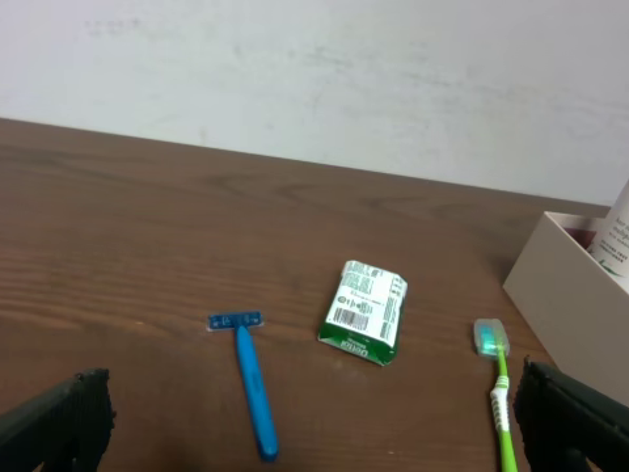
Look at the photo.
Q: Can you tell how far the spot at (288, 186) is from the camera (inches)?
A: The depth of the spot at (288, 186) is 21.0in.
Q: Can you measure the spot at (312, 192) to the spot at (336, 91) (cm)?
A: The actual distance between the spot at (312, 192) and the spot at (336, 91) is close to 14.1cm.
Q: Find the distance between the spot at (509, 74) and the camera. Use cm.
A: The spot at (509, 74) sits 56.8cm from the camera.
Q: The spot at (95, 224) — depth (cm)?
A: The range from the camera to the spot at (95, 224) is 39.2cm.
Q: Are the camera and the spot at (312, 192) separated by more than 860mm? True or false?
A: False
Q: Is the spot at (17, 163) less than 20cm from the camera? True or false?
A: False
